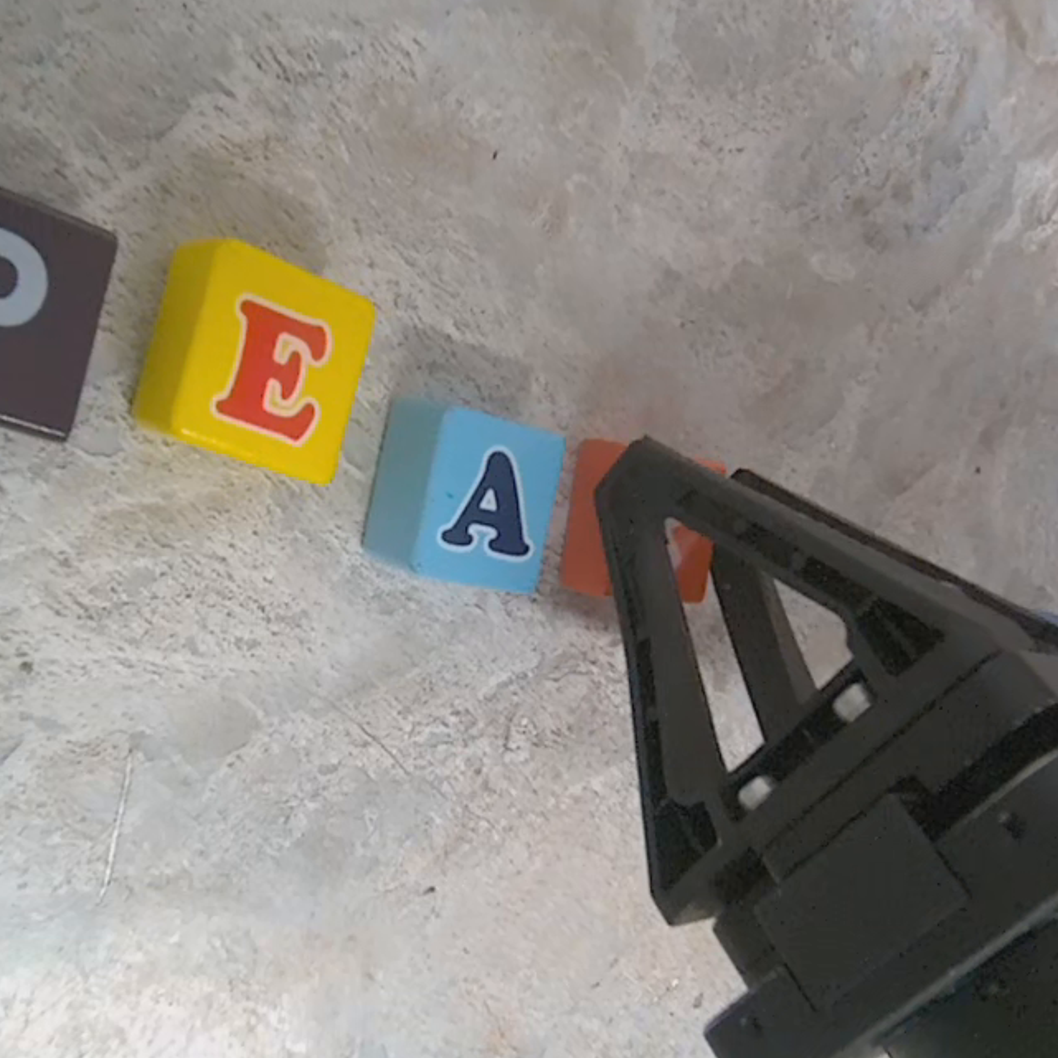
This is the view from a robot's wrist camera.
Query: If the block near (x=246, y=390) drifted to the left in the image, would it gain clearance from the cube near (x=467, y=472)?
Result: yes
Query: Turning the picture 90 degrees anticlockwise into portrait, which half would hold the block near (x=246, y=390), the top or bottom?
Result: bottom
